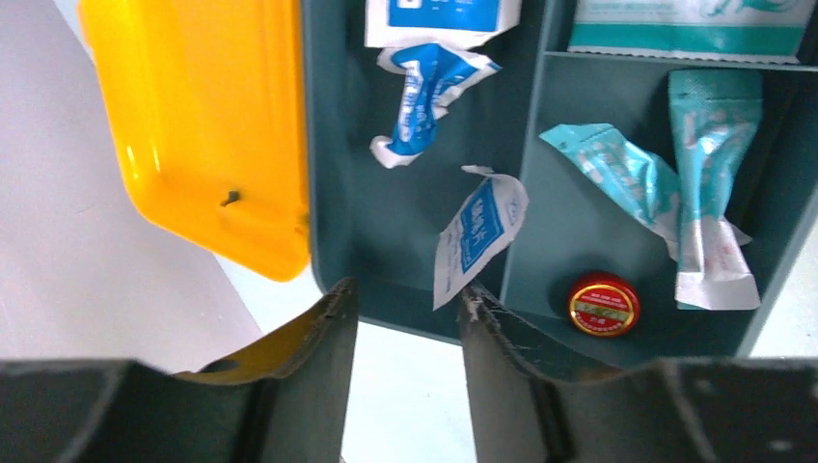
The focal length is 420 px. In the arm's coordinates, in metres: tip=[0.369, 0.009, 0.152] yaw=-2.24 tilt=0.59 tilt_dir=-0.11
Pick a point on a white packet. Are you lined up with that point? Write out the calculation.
White packet: pixel (458, 23)
Where the gripper would land: (434, 249)
Offset right in the picture ~ 0.011 m
Offset up in the picture ~ 0.086 m
Picture right, in the arm's axes = (cos(yaw), sin(yaw)) = (cos(-2.24), sin(-2.24)) = (-0.620, -0.784)
Picture up, in the arm's axes = (-sin(yaw), cos(yaw)) = (0.784, -0.620)
Move = offset right * picture right + offset up * picture up = 0.011 * (-0.620, -0.784) + 0.086 * (0.784, -0.620) = (0.061, -0.062) m
New position = tip + move = (0.369, 0.009) + (0.061, -0.062) = (0.430, -0.053) m
Distance to move = sqrt(0.061**2 + (-0.062)**2) = 0.087 m
Lined up (within 0.02 m)? 0.087 >= 0.02, so no
